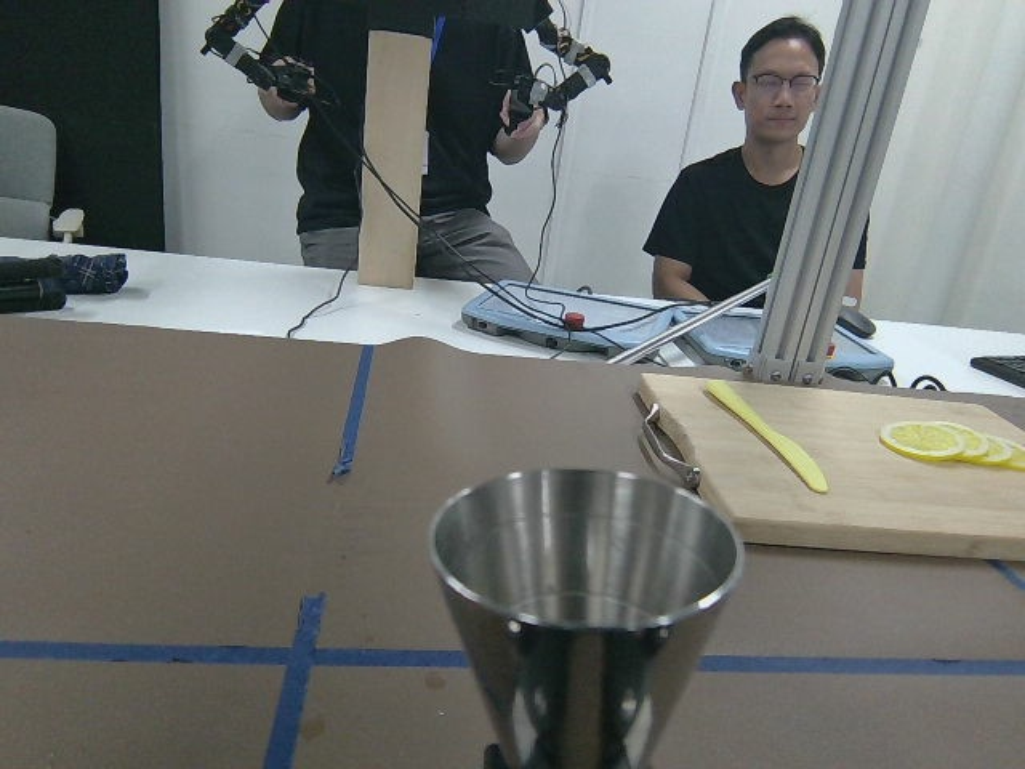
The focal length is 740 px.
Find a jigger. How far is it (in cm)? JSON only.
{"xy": [586, 596], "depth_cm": 17.8}
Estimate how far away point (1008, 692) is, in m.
0.35
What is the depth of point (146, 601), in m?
0.34
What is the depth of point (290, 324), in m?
1.03
